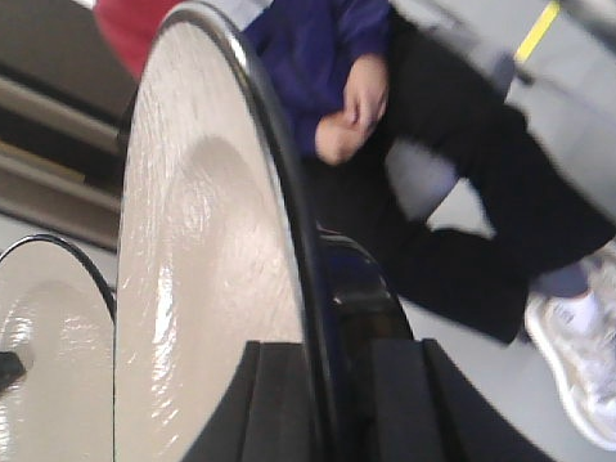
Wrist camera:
Q: Need depth of the spot at pixel <317, 413> from the camera. Measure in millimeters. Digits only.
A: 90
Q: what is distance between the spot at pixel <417, 211> and the spot at pixel <494, 126>
Measure in millimeters. Digits only.
A: 198
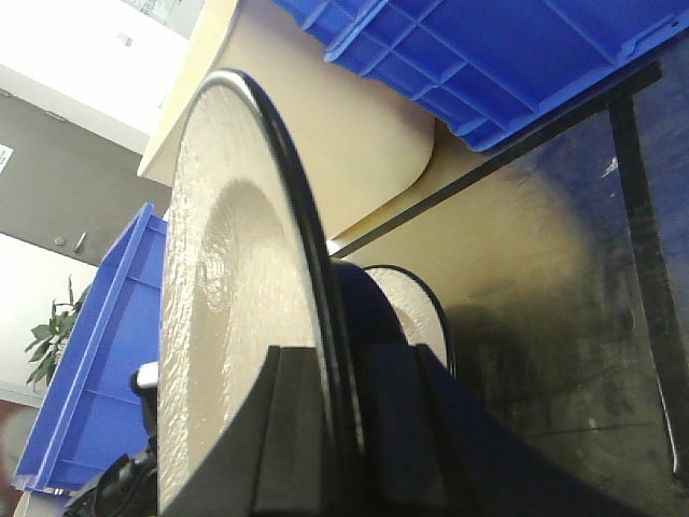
Q: Need depth of the spot at pixel <650, 476> from the camera. Measure in millimeters. Digits only.
A: 258
Q: what is distance between the spot at pixel <137, 439> and the spot at pixel <650, 476>
Measure in millimeters. Digits only.
A: 764
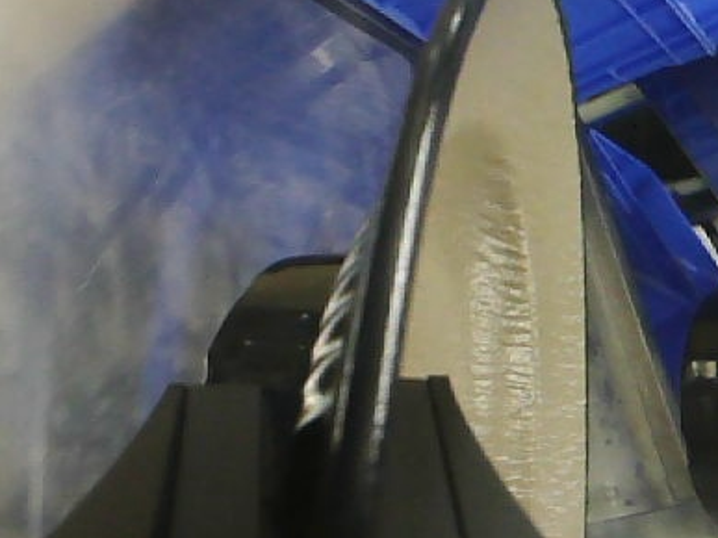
Q: Need depth of the spot at pixel <407, 230> from the camera. Measure in millimeters. Digits only.
A: 102
Q: what is distance between the spot at pixel <359, 204> and the spot at pixel <561, 477>
Measure in millimeters. Digits only.
A: 317
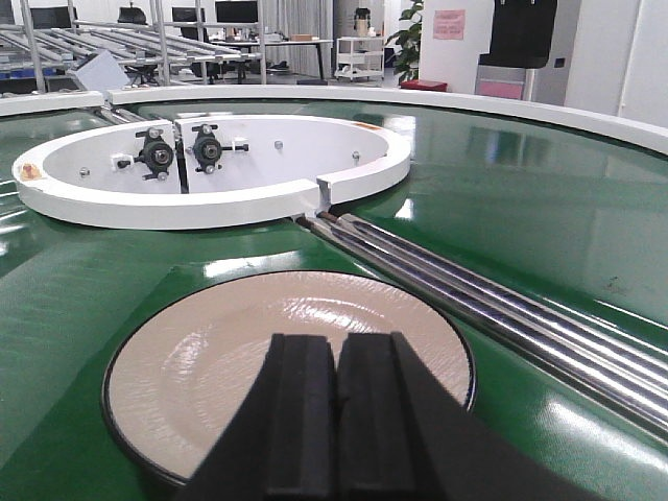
Q: Need depth of the spot at pixel <463, 194> from the camera. Measure in millimeters. Digits only.
A: 750
Q: what is distance between the spot at pixel <555, 309> and the spot at pixel <82, 223>
Measure in millimeters. Digits only.
A: 528
